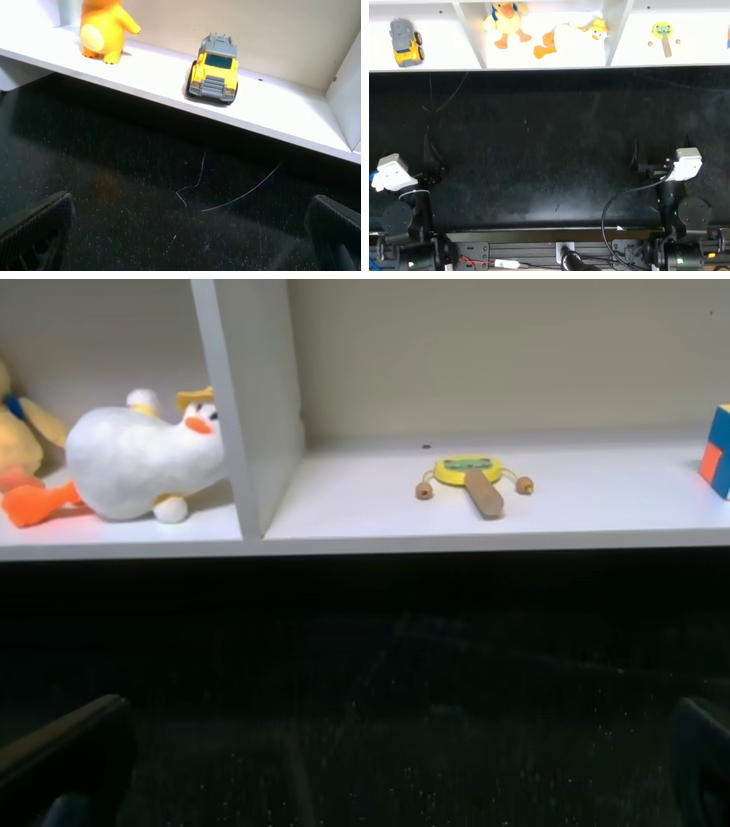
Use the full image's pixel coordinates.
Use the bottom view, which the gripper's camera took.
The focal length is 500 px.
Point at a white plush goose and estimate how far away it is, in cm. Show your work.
Position in the image: (137, 458)
Endpoints: (111, 406), (115, 518)
Size in pixels = √((115 − 111)² + (518 − 406)²) = 112 px
Physical size ≈ 7.3 cm
Distance = focal length × physical size / size in pixels = 500 × 7.3 / 112 = 32.6 cm
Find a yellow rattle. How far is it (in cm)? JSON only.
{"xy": [473, 477], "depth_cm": 35.4}
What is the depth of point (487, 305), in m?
0.422
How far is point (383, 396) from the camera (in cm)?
46.3
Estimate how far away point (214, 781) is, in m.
0.269
